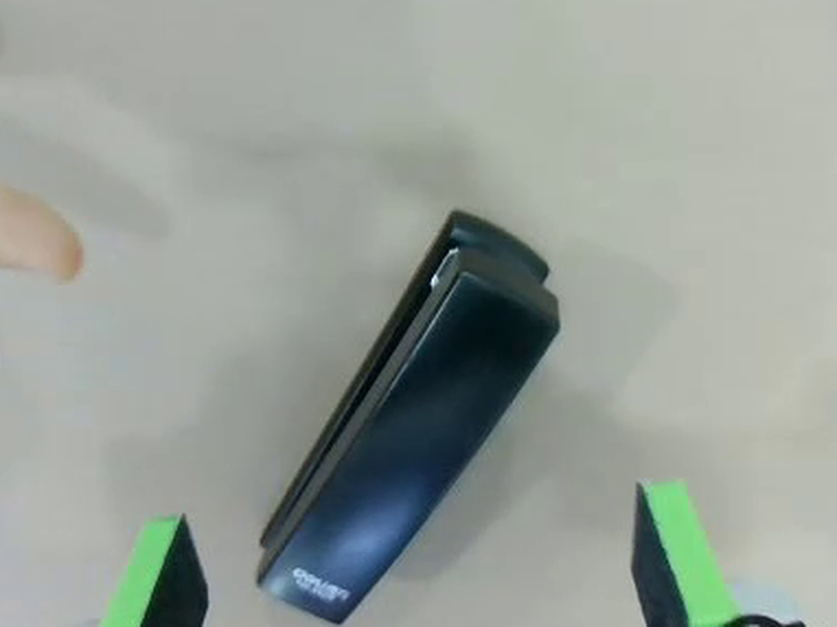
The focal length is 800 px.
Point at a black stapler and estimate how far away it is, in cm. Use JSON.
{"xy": [472, 327], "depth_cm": 17.5}
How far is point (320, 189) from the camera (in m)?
0.227
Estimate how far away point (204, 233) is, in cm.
23.1
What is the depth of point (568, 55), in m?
0.216
